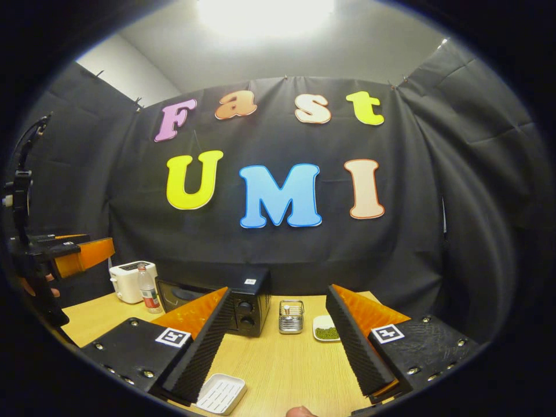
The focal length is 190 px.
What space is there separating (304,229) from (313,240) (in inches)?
2.38

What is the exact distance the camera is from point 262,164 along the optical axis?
0.78m

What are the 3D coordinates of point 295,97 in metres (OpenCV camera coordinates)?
(0.096, -0.686, 0.833)

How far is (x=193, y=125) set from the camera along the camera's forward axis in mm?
862

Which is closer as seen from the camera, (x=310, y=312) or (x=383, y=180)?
(x=310, y=312)

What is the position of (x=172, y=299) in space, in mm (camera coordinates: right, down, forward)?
(-314, 306, 424)

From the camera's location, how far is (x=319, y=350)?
332mm

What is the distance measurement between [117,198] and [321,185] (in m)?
1.19

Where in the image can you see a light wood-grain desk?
(280,370)

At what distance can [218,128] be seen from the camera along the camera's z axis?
2.752 ft

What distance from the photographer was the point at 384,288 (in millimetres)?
659

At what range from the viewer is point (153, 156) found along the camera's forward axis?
85.6 centimetres

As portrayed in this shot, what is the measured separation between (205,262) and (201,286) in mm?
353

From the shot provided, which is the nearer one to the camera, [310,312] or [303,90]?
[310,312]

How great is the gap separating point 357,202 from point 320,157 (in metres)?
0.27

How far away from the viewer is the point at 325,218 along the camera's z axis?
73.1 centimetres

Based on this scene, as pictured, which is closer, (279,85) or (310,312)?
(310,312)

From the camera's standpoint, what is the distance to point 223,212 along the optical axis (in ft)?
2.54
